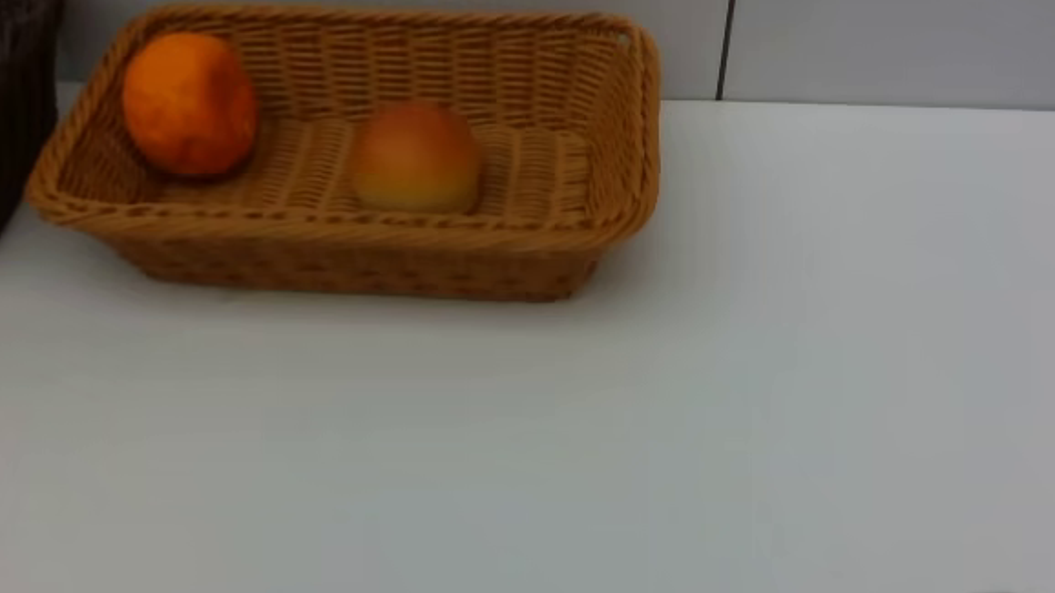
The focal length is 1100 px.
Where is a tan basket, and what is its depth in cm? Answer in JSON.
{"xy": [617, 216], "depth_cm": 48.7}
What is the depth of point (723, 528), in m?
0.448
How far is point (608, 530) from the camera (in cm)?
44.9
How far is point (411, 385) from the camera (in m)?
0.510
